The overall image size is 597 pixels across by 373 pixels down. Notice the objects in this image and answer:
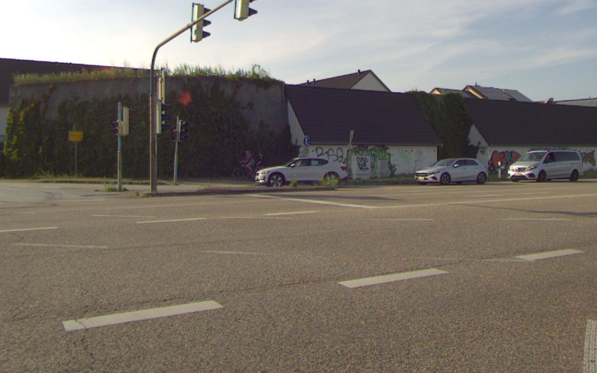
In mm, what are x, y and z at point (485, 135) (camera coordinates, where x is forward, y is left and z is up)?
(44494, -15484, 4138)

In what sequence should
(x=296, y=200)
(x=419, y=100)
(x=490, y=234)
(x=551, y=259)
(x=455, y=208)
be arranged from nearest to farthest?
(x=551, y=259) < (x=490, y=234) < (x=455, y=208) < (x=296, y=200) < (x=419, y=100)

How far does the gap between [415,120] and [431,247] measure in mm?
34901

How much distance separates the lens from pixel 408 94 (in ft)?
141

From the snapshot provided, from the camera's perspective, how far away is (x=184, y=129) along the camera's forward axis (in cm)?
3198

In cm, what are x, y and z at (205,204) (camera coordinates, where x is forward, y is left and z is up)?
(1347, 241, -44)

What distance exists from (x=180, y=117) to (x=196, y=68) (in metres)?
4.89

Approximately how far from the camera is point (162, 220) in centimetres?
993

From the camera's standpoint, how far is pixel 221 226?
30.0 feet

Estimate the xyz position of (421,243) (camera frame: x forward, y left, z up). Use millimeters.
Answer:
(8015, -1813, -796)

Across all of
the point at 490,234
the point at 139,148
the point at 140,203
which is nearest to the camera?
the point at 490,234

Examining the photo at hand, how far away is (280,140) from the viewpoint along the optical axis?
118 ft

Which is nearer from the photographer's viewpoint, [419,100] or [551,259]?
[551,259]

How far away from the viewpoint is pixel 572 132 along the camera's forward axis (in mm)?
51907

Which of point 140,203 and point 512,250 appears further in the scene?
point 140,203

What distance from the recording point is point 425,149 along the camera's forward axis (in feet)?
134

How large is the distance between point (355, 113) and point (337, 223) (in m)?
29.1

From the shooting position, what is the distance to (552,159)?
32.0 meters

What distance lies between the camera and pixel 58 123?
33738 millimetres

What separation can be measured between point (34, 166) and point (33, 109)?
150 inches

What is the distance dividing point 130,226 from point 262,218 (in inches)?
102

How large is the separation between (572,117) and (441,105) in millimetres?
17883

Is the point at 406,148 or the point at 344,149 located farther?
the point at 406,148
